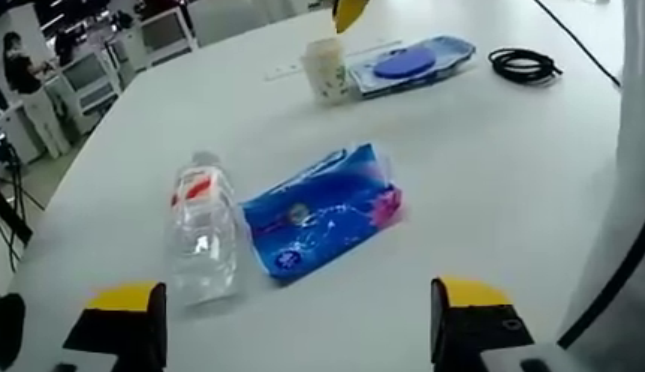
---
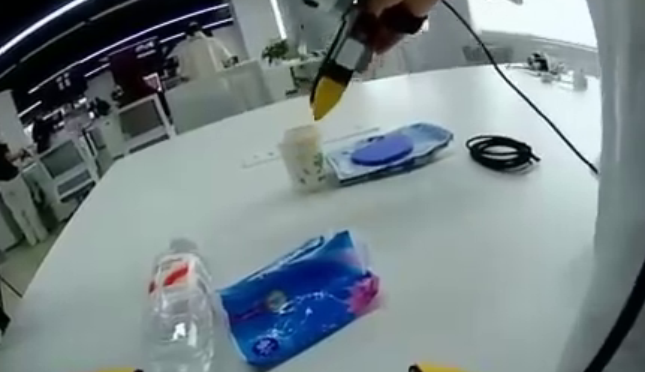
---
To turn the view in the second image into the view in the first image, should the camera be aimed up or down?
down
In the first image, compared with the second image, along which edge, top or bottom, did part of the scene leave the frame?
top
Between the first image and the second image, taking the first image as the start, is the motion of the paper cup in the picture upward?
no
